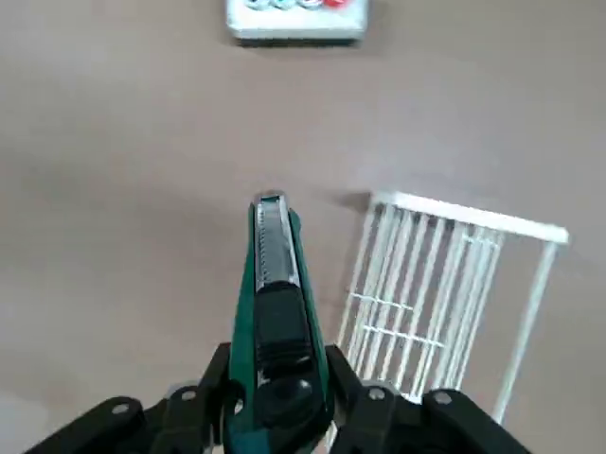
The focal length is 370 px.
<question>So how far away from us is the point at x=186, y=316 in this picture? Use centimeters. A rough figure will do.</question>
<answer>The camera is 56 centimeters from the point at x=186, y=316.</answer>
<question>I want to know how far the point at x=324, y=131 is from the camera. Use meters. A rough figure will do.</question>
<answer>About 0.53 meters from the camera.</answer>
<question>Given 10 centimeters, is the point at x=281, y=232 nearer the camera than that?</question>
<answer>no</answer>
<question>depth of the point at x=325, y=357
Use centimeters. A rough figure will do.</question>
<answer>Its depth is about 13 centimeters.</answer>
